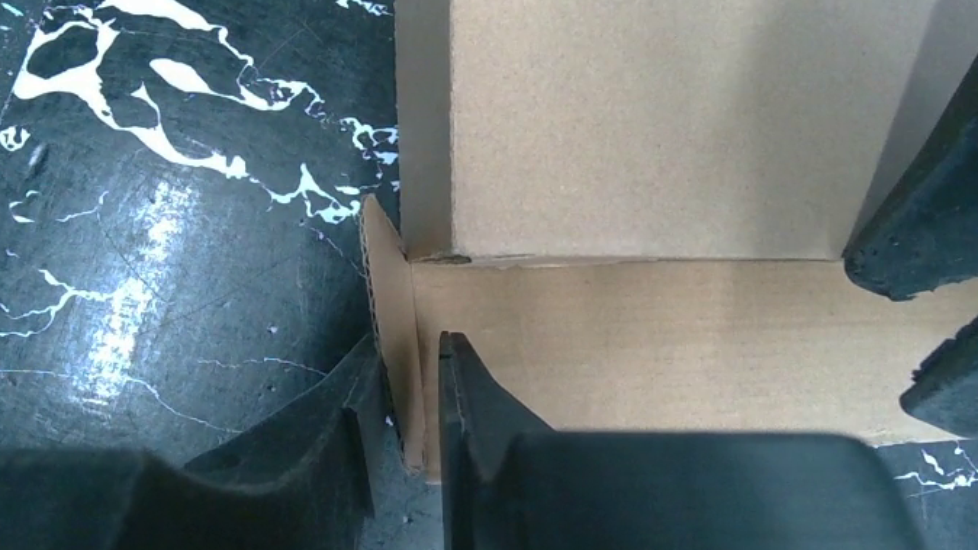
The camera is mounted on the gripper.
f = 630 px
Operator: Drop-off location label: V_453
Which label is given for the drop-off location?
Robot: The drop-off location label is V_453.
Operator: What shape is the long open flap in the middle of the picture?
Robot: It is a long, flat rectangle.
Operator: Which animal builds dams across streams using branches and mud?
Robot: The beaver
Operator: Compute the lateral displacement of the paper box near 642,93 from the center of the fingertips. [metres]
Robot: 0.046 m to the right, approximately.
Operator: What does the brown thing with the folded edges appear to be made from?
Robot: Corrugated cardboard
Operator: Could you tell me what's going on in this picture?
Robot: Dark gripper fingers reach in around a brown box with an open flap, which rests on a shiny black surface with white marble-like veins.
